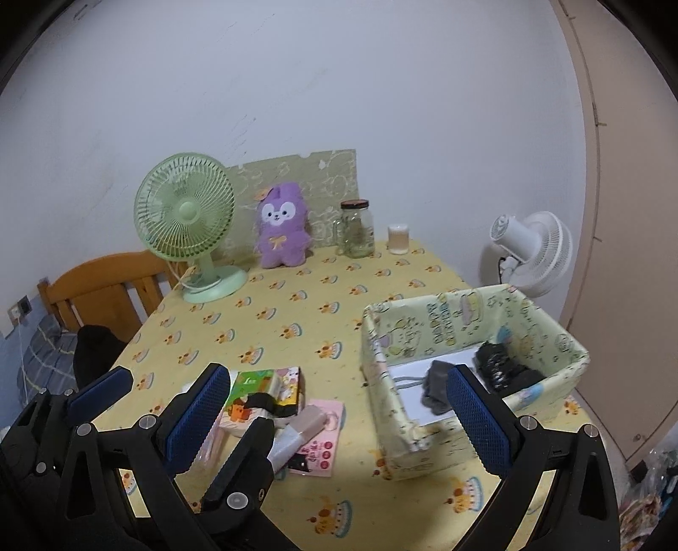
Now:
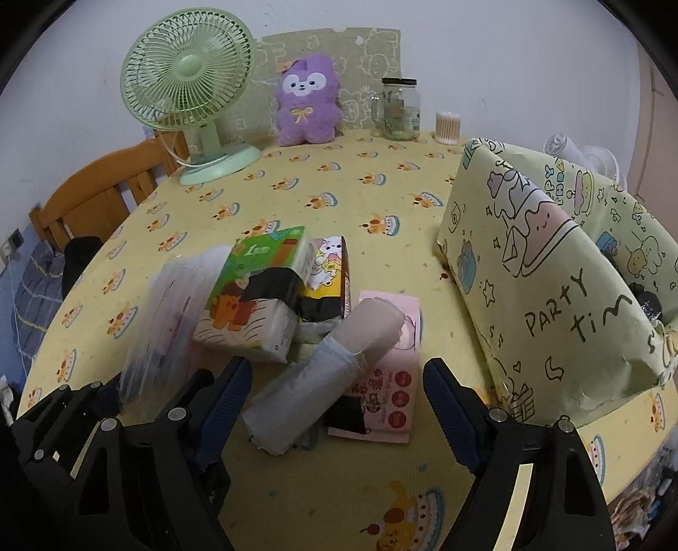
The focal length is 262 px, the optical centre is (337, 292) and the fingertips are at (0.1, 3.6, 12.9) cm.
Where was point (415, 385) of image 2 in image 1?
[334, 448]
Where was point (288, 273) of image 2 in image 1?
[266, 395]
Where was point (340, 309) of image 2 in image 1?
[295, 410]
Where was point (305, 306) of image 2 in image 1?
[277, 409]
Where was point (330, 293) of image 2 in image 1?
[290, 402]
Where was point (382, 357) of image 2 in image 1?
[317, 435]
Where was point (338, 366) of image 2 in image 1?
[292, 440]
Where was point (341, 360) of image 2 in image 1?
[294, 437]
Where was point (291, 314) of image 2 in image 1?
[269, 414]
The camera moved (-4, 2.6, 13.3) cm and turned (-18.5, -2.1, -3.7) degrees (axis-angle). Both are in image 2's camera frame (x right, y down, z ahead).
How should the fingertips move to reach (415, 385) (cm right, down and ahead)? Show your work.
Match in image 1: (334, 448)
Lens distortion: too large to triangulate
Estimated depth ≈ 12.2 cm
Right of the camera ≈ 4.0 cm
Down from the camera ≈ 4.7 cm
Offset = (right, down, depth) - fingertips = (4.0, 4.7, 12.2) - (0.1, 3.6, 12.9) = (3.9, 1.1, -0.7) cm
If I closed now, would that point be between the fingertips? maybe
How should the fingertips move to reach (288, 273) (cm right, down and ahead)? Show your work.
Match in image 1: (266, 395)
Lens distortion: too large to triangulate
Estimated depth ≈ 12.4 cm
Right of the camera = (x - centre x) × depth / focal length = (288 - 337) × 12.4 / 262 = -2.3 cm
Down from the camera = (y - centre y) × depth / focal length = (273 - 292) × 12.4 / 262 = -0.9 cm
Offset = (right, down, depth) - fingertips = (-2.3, -0.9, 12.4) - (0.1, 3.6, 12.9) = (-2.4, -4.5, -0.5) cm
If I closed now, would that point be between the fingertips? no
